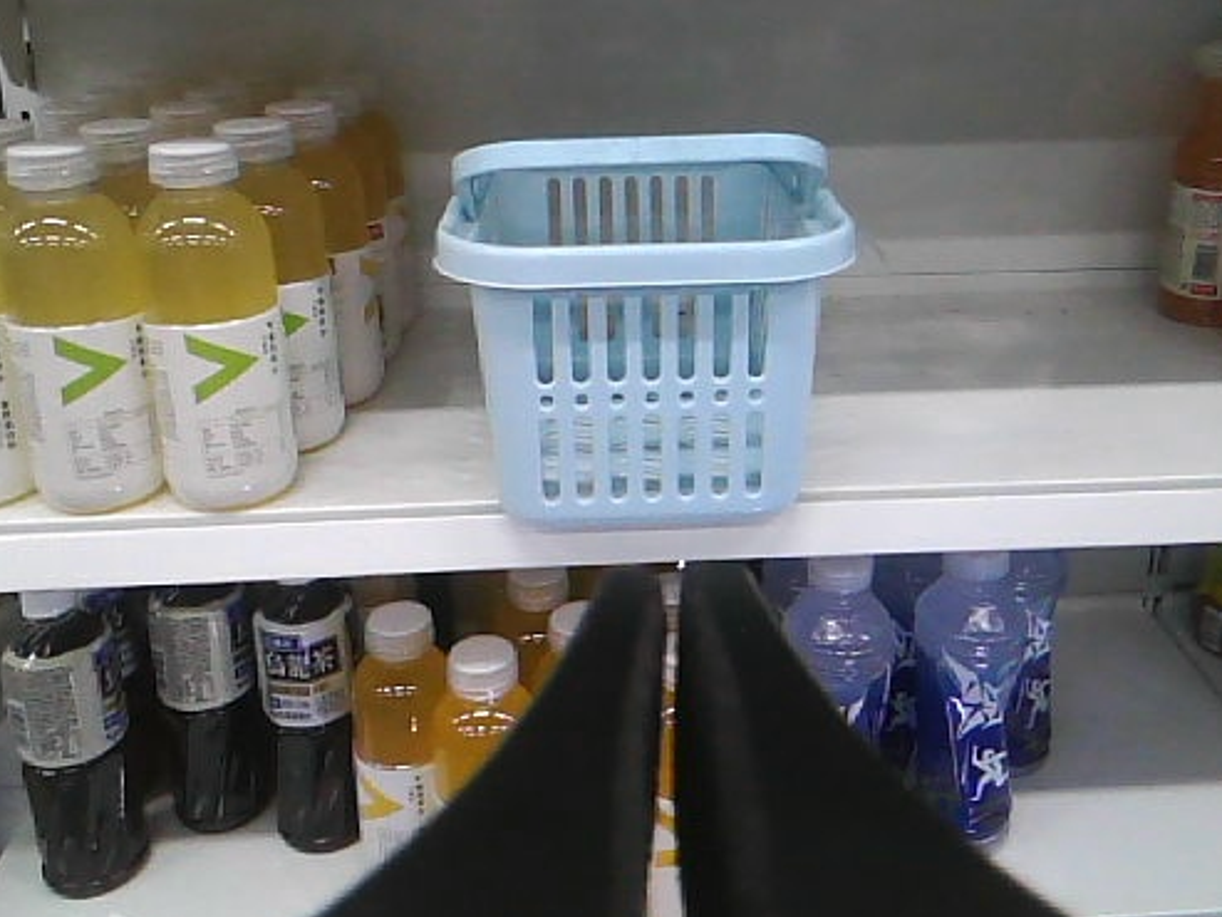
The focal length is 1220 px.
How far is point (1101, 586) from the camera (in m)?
1.09
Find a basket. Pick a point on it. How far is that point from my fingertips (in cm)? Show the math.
Where the fingertips would meet: at (673, 651), depth ≈ 12.0 cm
Basket: at (643, 271), depth ≈ 54.1 cm
Ahead = object depth − fingertip depth = 54.1 − 12.0 = 42.1 cm
Right of the fingertips ≈ -1.2 cm
Down from the fingertips ≈ -6.3 cm
Distance = √(ahead² + right² + down²) = √(42.1² + (-1.2)² + (-6.3)²) = 42.6 cm
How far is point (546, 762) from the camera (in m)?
0.08
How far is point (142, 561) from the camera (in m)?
0.62
